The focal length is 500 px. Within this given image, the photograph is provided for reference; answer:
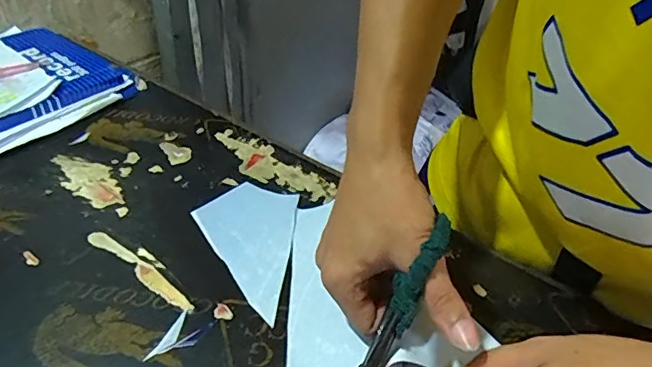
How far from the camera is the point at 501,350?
29.7 cm

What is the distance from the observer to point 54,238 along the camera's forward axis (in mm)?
424

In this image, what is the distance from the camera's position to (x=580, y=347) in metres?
0.272

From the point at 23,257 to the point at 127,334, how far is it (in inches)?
4.83

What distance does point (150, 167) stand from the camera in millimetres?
506

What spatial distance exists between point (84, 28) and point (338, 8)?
1.922 ft

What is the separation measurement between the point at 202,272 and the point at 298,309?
0.087 meters

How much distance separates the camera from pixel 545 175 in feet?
0.986

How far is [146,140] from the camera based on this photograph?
1.769ft

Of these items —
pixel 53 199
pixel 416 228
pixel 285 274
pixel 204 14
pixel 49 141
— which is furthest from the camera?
pixel 204 14

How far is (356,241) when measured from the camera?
324 mm

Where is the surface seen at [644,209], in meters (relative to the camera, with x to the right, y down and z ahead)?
(0.148, 0.012, 0.231)

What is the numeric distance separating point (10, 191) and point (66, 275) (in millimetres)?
136

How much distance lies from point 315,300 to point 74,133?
336mm

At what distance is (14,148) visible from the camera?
0.505 metres

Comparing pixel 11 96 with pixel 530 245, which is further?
pixel 11 96

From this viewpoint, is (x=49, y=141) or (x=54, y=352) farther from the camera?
(x=49, y=141)

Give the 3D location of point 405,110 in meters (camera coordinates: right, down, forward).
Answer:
(0.050, -0.046, 0.317)

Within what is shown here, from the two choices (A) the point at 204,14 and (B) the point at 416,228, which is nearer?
(B) the point at 416,228

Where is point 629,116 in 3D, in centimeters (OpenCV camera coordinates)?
(12.7, -2.8, 20.8)

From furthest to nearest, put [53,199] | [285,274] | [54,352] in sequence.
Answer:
[53,199], [285,274], [54,352]

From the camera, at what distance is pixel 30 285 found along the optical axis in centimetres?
38.6

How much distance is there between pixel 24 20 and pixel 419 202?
66.3 centimetres
